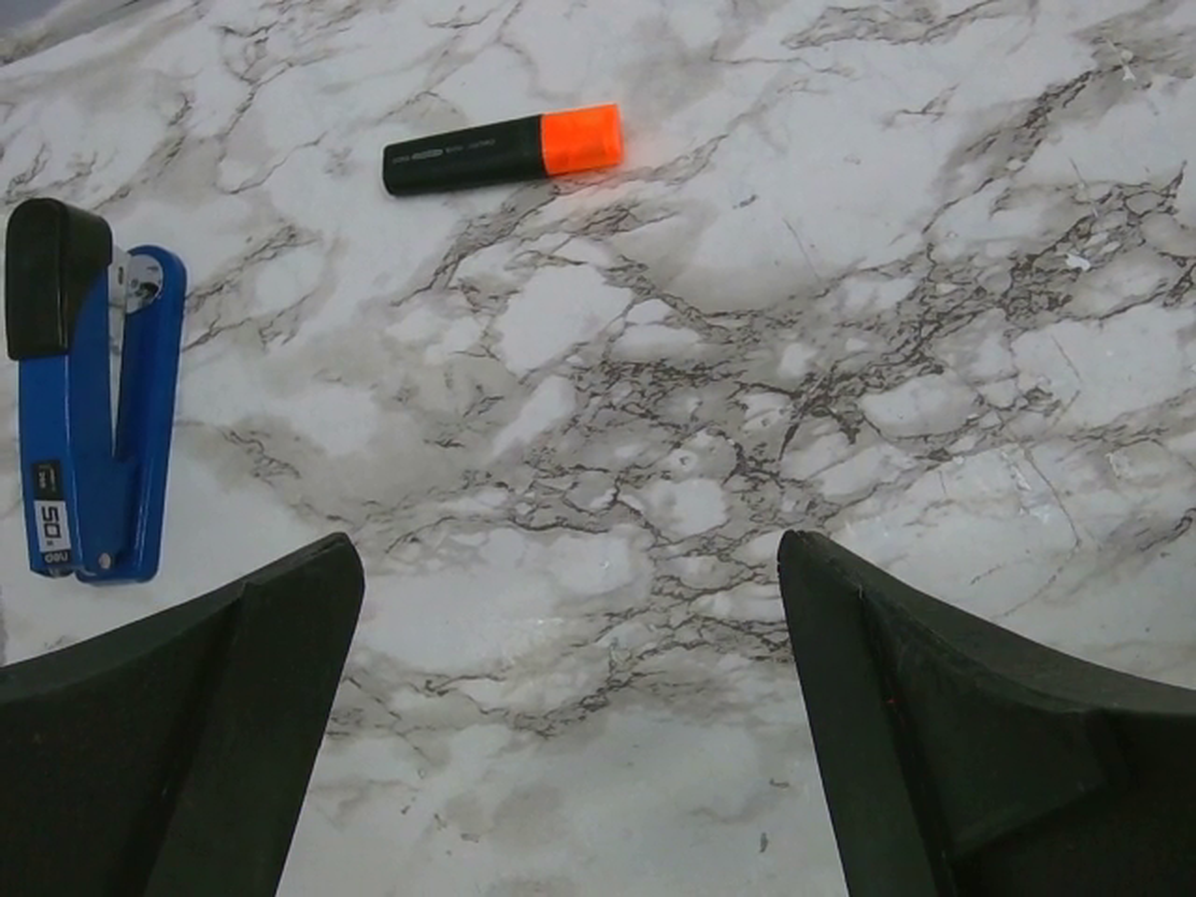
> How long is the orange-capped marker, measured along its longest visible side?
107 mm
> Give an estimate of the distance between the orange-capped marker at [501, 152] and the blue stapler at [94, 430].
197 mm
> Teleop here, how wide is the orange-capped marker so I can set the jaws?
24 mm
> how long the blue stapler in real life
144 mm
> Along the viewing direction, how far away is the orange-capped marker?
308 mm
